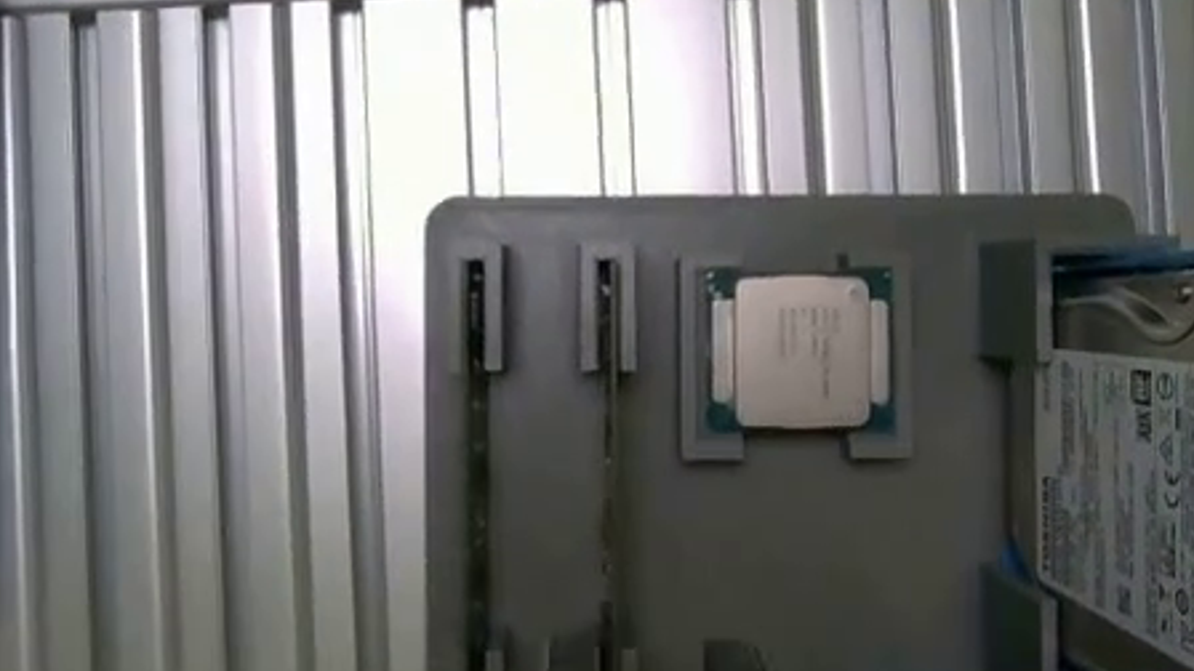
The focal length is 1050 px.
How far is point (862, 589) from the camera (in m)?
0.302
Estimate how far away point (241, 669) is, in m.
0.311
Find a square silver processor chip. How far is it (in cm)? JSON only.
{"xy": [795, 350], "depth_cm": 29.1}
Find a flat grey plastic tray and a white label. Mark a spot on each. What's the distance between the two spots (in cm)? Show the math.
Flat grey plastic tray: at (784, 584), depth ≈ 30.2 cm
White label: at (1190, 517), depth ≈ 20.9 cm
Offset in the image plane ≈ 7.5 cm
Depth offset = 30.2 − 20.9 = 9.3 cm
Distance = √(offset in the image plane² + depth offset²) = √(7.5² + 9.3²) = 11.9 cm
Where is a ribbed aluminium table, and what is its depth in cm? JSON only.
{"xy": [198, 422], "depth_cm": 31.4}
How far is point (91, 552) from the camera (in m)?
0.313
